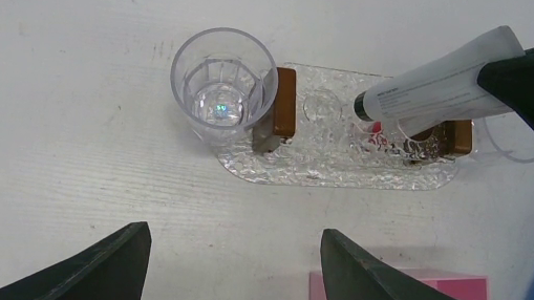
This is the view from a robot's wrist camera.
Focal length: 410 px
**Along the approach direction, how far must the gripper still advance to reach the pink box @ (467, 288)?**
0.097 m

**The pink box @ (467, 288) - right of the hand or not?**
yes

